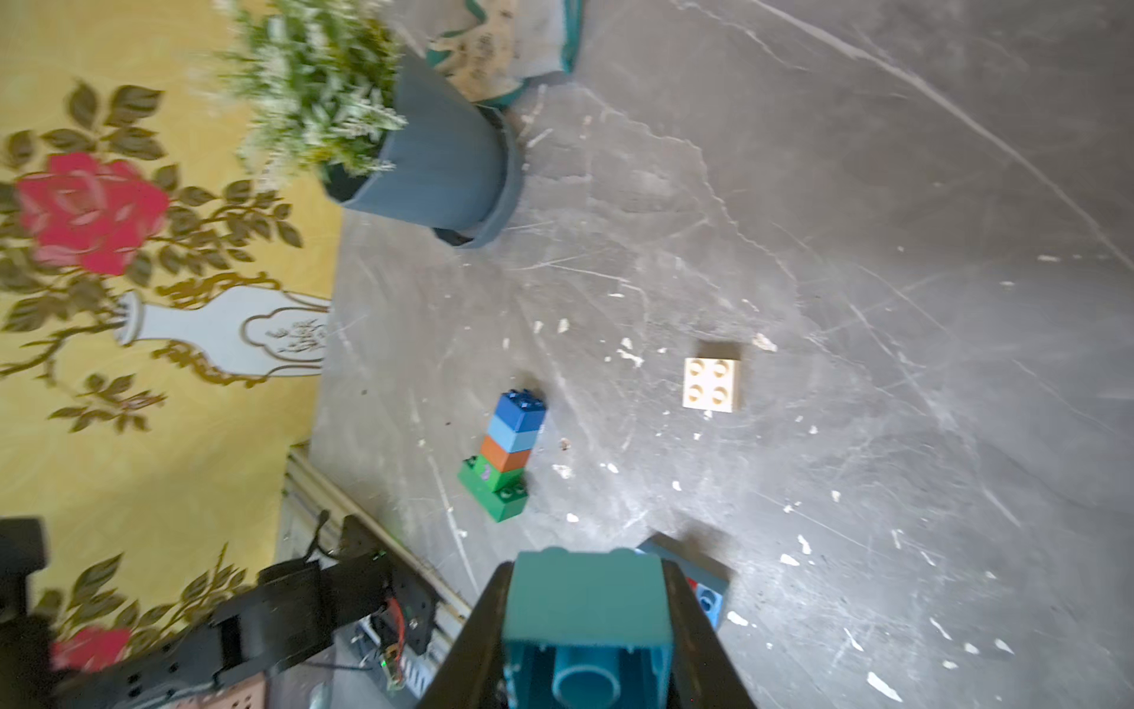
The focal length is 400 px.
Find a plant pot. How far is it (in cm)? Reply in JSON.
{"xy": [450, 185], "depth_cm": 34.8}
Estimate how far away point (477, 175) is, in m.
0.362
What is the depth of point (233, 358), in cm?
57.5
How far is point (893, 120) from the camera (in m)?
0.234
